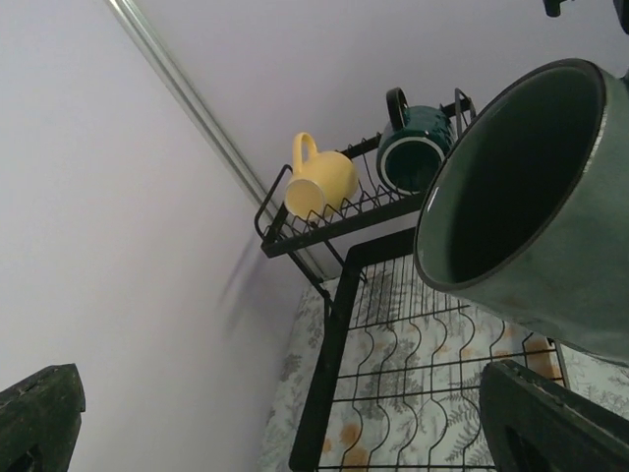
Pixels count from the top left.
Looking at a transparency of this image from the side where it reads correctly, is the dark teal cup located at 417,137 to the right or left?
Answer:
right
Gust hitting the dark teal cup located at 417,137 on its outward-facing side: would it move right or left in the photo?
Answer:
left
